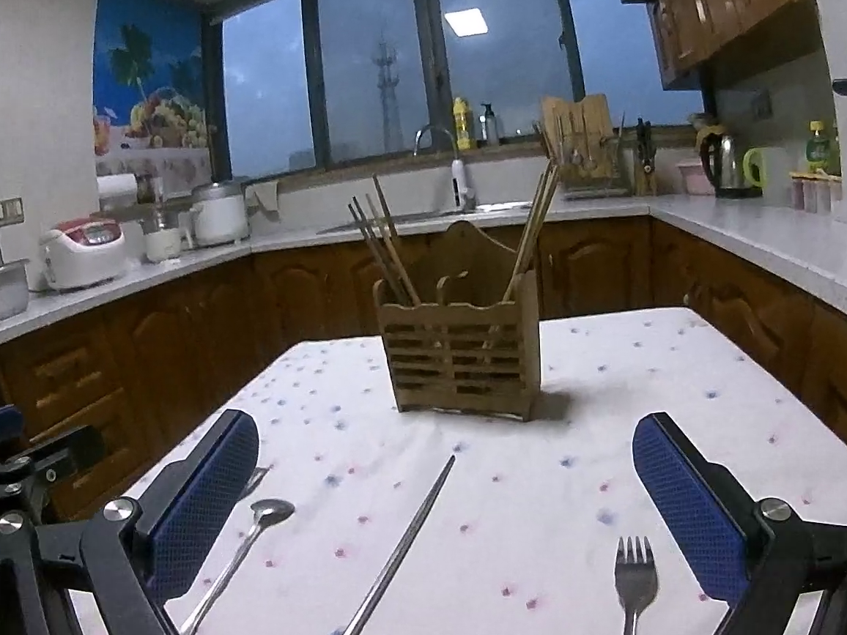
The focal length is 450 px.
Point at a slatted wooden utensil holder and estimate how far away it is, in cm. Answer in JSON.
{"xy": [455, 354], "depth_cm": 39.1}
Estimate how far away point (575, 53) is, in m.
1.662
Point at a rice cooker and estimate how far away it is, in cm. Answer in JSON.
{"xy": [219, 205], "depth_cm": 167.1}
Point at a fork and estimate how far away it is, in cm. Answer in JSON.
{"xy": [634, 565], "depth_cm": 19.7}
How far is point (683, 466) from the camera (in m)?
0.079
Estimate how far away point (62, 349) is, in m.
0.791
